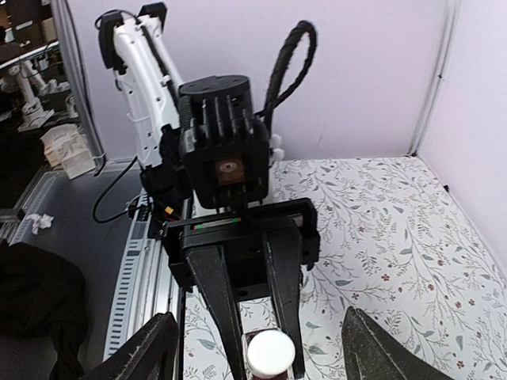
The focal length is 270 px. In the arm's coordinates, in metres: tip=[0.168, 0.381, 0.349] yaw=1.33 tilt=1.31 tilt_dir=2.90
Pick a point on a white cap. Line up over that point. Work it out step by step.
White cap: pixel (272, 350)
Spot straight below the gripper: below the image
Gap right in the image ≈ 0.004 m
Gap up in the image ≈ -0.013 m, after correcting for the viewing angle (in raw pixels, the point is above the landing spot)
Image right, in the arm's axes = (cos(yaw), sin(yaw)) = (cos(1.33), sin(1.33)) = (0.238, 0.971)
Image up, in the arm's axes = (-sin(yaw), cos(yaw)) = (-0.971, 0.238)
Move = gap right × image right + gap up × image up = 0.004 × (0.238, 0.971) + (-0.013) × (-0.971, 0.238) = (0.014, 0.001) m
Goal = tip + move = (0.168, 0.381) + (0.014, 0.001) = (0.182, 0.382) m
Length of the move = √(0.014² + 0.001²) = 0.014 m
Lined up before the move (within 0.02 m)? 0.014 < 0.02, so yes
